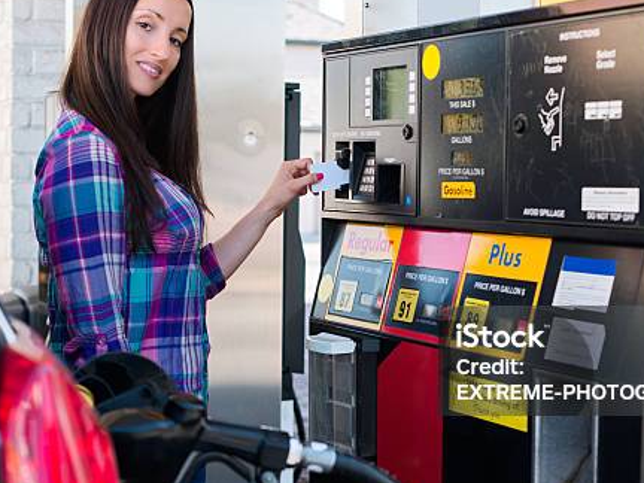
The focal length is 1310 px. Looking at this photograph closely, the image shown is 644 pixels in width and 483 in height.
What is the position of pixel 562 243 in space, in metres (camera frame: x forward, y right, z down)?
(2.37, 0.44, 0.00)

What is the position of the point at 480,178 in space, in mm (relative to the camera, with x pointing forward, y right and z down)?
(2582, 315, -126)

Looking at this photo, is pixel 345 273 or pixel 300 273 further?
pixel 300 273

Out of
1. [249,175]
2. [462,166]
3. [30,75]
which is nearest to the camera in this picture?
[462,166]

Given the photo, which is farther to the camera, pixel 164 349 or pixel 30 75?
pixel 30 75

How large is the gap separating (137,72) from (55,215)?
1.29ft

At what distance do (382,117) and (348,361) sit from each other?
55 centimetres

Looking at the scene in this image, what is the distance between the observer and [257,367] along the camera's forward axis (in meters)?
4.03

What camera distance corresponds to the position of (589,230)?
7.50 feet

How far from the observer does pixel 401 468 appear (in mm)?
2808

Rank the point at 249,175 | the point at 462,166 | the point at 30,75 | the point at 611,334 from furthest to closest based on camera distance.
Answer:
1. the point at 30,75
2. the point at 249,175
3. the point at 462,166
4. the point at 611,334

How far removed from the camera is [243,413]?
4036 millimetres

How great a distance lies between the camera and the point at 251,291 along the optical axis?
4.02 metres

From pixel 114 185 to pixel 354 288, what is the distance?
71 cm

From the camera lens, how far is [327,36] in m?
36.4

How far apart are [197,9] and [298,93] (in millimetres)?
697

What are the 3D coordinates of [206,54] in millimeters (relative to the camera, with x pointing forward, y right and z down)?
(3905, -343, -557)

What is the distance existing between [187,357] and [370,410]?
50 centimetres

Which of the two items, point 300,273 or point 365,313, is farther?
point 300,273

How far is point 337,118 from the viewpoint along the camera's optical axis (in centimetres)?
306

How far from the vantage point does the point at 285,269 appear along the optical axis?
14.9 ft

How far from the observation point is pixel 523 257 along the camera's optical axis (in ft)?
8.07

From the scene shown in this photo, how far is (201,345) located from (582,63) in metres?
0.95
